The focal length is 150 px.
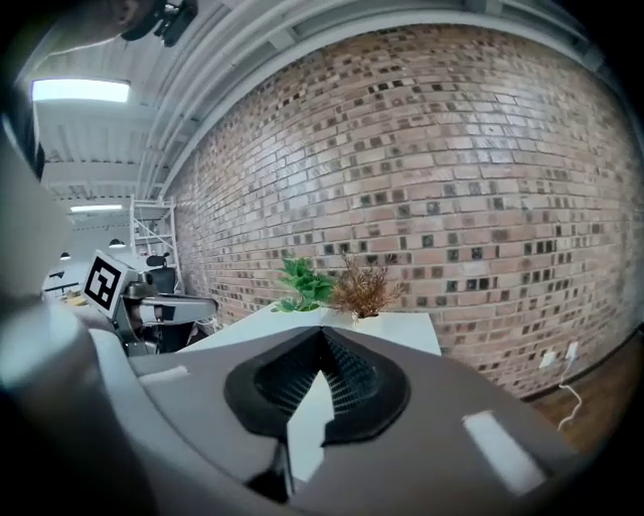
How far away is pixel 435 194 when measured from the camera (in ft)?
1.517

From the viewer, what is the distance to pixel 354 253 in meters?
0.629

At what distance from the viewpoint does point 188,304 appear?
158 mm

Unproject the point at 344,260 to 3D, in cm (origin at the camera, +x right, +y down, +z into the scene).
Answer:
(9.2, 2.9, 65.1)

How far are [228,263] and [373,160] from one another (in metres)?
1.144

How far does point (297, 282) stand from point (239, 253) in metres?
0.667

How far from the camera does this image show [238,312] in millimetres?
1073

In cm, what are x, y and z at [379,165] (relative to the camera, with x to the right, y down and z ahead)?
(22.4, -35.0, 53.4)

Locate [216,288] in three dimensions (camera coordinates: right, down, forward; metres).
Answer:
(-0.966, 0.317, 1.190)

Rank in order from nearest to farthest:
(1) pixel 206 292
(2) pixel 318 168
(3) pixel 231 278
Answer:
(2) pixel 318 168, (3) pixel 231 278, (1) pixel 206 292

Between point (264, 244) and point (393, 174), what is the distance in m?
0.745

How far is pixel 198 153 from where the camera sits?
3.856 ft

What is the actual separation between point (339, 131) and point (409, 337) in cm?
86.4

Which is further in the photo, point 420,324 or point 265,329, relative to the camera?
point 265,329

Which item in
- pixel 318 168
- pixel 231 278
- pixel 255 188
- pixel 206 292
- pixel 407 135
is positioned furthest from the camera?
pixel 206 292

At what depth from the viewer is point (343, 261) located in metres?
0.656

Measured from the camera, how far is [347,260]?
2.123ft

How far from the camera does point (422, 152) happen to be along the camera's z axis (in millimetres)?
455

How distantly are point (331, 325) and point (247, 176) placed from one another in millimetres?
981

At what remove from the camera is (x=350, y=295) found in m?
0.437

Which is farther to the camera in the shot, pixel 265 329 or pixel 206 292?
pixel 206 292

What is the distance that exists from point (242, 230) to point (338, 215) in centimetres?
66.8
